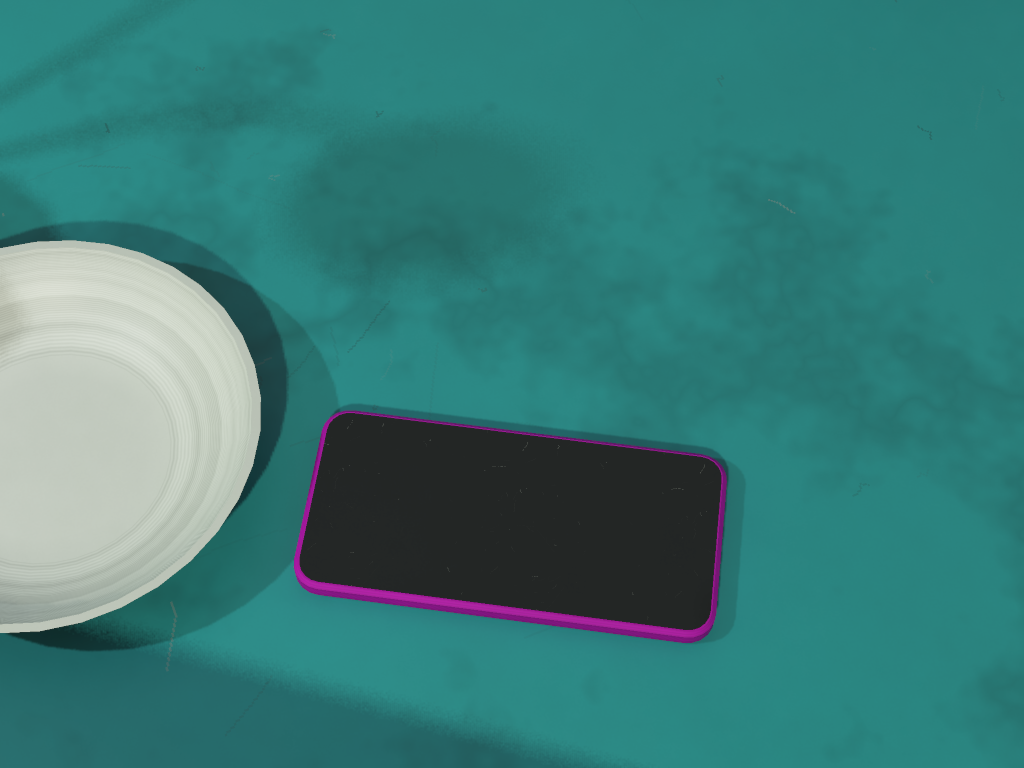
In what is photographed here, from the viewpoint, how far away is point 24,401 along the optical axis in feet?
1.994

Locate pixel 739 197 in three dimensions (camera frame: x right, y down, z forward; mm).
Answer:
(88, -72, 661)

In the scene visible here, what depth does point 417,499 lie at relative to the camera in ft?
1.922

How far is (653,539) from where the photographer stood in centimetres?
58.0

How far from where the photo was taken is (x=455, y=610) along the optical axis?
1.872 feet

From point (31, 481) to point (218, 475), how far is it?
0.221 feet

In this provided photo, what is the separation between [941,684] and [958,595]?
3.3 cm

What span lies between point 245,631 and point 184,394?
9.1 cm

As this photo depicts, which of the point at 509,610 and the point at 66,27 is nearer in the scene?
the point at 509,610

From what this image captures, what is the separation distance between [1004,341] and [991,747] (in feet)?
0.512

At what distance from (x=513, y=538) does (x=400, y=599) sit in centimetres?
4.3

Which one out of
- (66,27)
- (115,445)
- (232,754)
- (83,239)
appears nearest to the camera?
(232,754)

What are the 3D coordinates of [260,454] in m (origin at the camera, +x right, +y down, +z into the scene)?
(-0.088, 0.025, 0.603)

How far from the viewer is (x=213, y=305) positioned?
60.2 cm

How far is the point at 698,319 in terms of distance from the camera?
0.634m

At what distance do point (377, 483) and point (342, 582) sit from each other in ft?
0.125

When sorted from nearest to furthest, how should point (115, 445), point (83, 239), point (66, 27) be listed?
point (115, 445) → point (83, 239) → point (66, 27)

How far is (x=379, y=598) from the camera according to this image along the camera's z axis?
22.46 inches

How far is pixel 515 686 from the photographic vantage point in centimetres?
56.2

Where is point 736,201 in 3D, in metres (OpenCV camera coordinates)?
(0.086, -0.070, 0.660)

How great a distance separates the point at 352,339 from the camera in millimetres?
627

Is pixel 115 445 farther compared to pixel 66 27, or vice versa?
pixel 66 27

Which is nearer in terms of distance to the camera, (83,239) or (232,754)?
(232,754)
